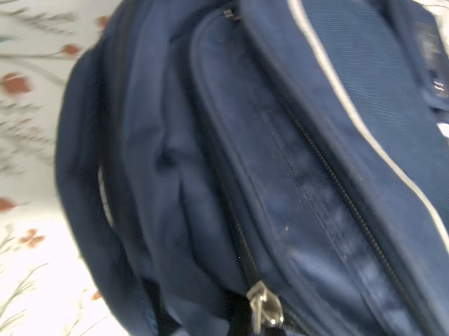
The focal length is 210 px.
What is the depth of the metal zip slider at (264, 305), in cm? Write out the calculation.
True span ≈ 1.1 cm
Opposite edges: (251, 308), (280, 303)
Apparent span = sqrt((280 - 251)^2 + (308 - 303)^2) = 29 px
Distance from the camera = focal length * true span / apparent span = 210 * 1.1 / 29 = 8.0 cm
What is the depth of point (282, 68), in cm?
8.5
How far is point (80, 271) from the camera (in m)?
0.15
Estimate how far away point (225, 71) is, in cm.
8.7
